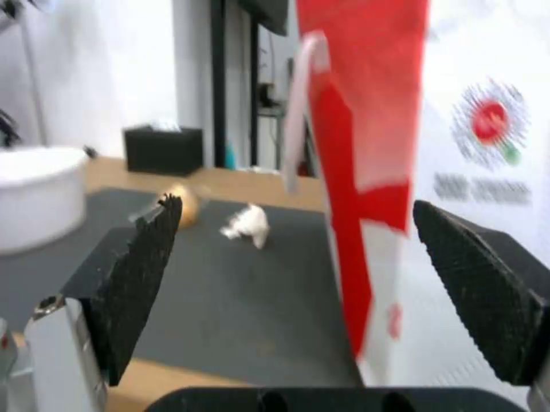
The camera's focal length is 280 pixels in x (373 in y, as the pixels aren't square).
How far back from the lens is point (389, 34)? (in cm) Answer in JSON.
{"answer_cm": 20.0}
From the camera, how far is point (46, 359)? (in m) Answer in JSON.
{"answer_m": 0.060}
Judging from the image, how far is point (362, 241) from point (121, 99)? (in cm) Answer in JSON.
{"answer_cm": 95.8}
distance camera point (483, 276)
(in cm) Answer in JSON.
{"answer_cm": 8.5}
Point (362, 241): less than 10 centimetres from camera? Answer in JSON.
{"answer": false}
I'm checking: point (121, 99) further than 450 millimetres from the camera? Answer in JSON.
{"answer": true}
